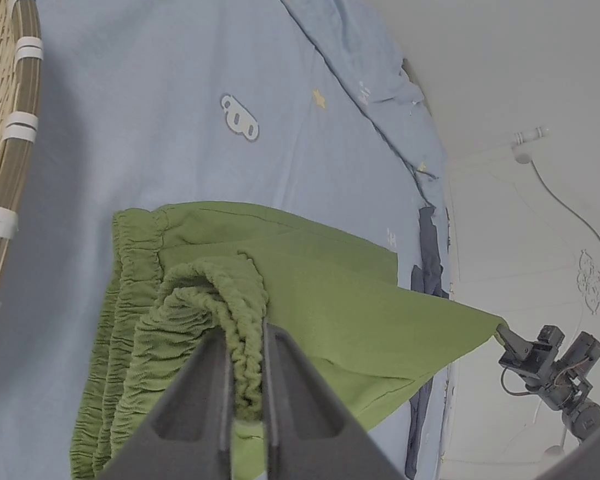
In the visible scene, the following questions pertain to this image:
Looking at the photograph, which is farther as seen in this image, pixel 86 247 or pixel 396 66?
pixel 396 66

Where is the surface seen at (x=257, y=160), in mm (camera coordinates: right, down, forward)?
(-39, -75, 262)

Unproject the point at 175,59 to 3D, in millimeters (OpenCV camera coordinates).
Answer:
(-100, -148, 187)

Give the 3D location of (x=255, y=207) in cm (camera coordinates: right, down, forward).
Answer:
(-3.9, -2.8, 24.7)

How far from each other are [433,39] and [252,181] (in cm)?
165.1

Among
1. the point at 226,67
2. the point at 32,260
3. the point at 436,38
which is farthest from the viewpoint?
the point at 436,38

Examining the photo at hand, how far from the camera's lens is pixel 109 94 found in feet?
0.467

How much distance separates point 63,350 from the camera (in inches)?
4.64

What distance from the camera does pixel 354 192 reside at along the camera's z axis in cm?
44.2

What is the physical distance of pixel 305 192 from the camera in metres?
0.326

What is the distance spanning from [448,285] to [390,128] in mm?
742

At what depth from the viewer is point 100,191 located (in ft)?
0.457

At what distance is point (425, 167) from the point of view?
0.812 m

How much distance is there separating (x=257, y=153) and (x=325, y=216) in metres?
0.131

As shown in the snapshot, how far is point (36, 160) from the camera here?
0.107m

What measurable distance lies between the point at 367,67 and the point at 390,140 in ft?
0.604

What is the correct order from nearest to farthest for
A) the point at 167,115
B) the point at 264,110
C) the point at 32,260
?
the point at 32,260
the point at 167,115
the point at 264,110

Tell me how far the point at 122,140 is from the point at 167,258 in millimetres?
83

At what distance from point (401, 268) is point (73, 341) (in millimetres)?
585

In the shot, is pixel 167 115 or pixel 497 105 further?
pixel 497 105

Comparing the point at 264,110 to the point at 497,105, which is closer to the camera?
the point at 264,110

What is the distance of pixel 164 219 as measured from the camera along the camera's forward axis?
17.1cm

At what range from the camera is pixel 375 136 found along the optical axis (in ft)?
1.904
